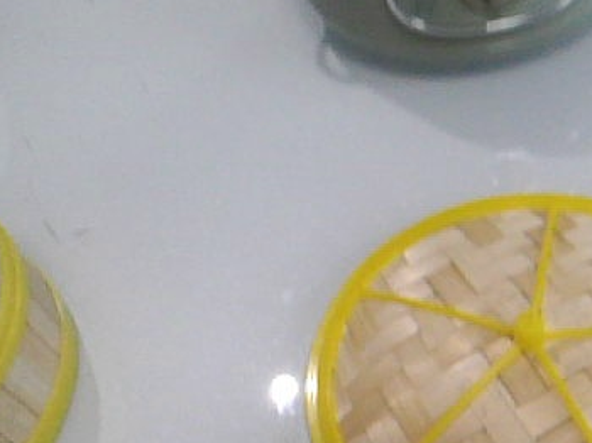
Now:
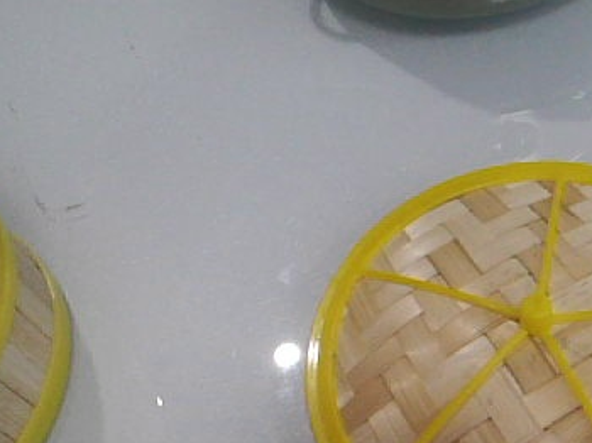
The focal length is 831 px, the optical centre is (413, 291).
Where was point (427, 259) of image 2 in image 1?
[424, 281]
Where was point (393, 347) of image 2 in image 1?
[391, 362]
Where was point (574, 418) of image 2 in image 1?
[565, 429]
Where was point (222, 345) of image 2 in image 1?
[224, 363]
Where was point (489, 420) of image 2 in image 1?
[483, 430]
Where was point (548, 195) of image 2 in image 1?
[542, 222]
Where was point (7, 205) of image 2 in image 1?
[19, 230]
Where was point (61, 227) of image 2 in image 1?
[71, 251]
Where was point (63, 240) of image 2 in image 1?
[72, 264]
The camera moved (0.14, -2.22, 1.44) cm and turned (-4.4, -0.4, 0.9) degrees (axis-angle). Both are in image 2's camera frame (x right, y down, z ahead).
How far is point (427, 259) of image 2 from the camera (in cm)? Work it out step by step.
In image 1: (424, 281)
Lens distortion: small
With the camera's turn undone = (424, 281) rotated by (4.4, 0.4, -0.9) degrees = (429, 217)
Shift in y = 217 - 259 = -42 px
Pixels from centre = 217 - 291 = -74 px
Depth = (focal length * move down - pixels from centre * move ahead) / shift = (831 * (-2.22) - (-74) * 1.44) / (-42) = (-1844.82 - (-106.56)) / (-42) = -1738.26 / (-42) = 41.4 cm
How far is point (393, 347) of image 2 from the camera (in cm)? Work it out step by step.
In image 1: (391, 362)
Lens distortion: small
With the camera's turn undone = (391, 362) rotated by (4.4, 0.4, -0.9) degrees = (397, 298)
Shift in y = 298 - 347 = -49 px
Pixels from centre = 298 - 291 = 7 px
Depth = (focal length * move down - pixels from centre * move ahead) / shift = (831 * (-2.22) - 7 * 1.44) / (-49) = (-1844.82 - 10.08) / (-49) = -1854.9 / (-49) = 37.9 cm
